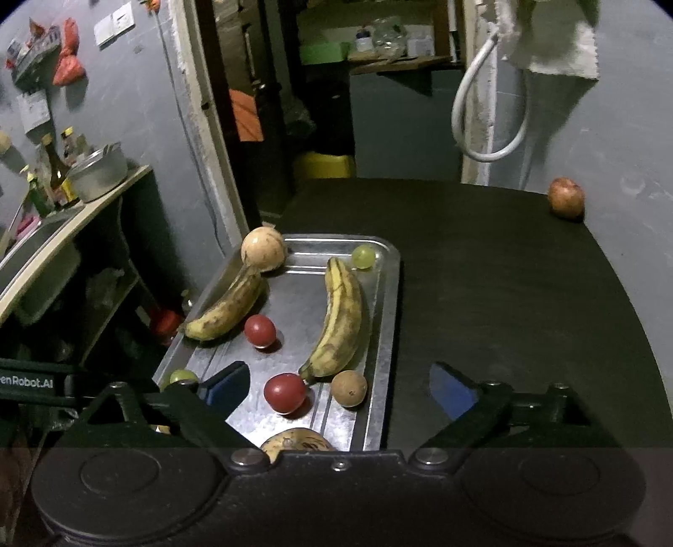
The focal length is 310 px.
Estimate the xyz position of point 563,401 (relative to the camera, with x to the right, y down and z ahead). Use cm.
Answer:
(6.6, 3.3, 7.2)

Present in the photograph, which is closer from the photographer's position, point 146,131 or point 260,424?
point 260,424

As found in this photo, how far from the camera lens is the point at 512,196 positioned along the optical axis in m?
0.446

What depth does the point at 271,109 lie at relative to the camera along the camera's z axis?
1.315 metres

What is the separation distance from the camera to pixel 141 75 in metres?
0.613

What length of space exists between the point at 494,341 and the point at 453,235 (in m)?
0.168

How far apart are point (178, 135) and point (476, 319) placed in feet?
2.958

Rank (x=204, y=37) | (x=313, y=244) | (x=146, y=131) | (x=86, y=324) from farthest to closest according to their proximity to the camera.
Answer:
(x=86, y=324) > (x=146, y=131) > (x=204, y=37) > (x=313, y=244)

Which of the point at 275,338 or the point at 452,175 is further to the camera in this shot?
the point at 452,175

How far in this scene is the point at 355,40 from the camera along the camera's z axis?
59.59 inches

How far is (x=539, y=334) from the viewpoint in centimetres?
26.0

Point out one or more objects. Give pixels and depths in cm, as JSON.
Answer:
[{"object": "white hose", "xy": [458, 113], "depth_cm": 50.6}, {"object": "reddish fruit", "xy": [566, 197], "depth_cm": 36.5}, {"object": "small brown fruit", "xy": [348, 388], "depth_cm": 22.1}, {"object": "pot", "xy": [99, 173], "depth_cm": 64.9}, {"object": "red tomato", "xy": [285, 394], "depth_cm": 22.1}, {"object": "metal tray", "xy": [389, 320], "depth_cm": 27.5}]

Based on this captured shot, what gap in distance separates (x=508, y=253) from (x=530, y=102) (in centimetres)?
42.0

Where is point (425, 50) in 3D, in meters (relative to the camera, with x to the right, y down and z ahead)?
(0.488, -1.382, 1.374)

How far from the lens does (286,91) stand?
1.503 m

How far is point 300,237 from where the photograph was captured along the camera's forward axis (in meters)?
0.380

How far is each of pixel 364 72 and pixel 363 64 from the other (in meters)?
0.912

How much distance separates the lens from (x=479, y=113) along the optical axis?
0.609m
